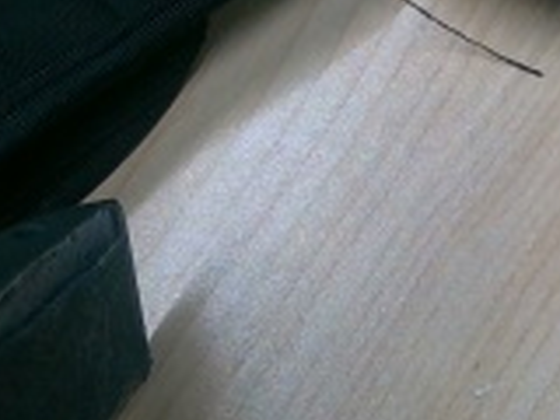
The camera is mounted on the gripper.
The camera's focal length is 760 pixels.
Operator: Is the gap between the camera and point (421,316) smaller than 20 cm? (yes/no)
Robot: yes
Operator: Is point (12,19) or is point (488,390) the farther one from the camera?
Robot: point (12,19)
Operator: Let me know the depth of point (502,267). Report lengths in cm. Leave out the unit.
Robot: 9.6
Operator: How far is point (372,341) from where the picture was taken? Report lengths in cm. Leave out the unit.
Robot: 9.6
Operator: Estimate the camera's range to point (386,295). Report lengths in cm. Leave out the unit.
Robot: 9.8
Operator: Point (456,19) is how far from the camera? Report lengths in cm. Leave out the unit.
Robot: 11.4
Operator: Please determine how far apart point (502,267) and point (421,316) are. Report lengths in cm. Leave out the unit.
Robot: 1.2
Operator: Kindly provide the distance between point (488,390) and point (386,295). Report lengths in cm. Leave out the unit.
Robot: 1.8
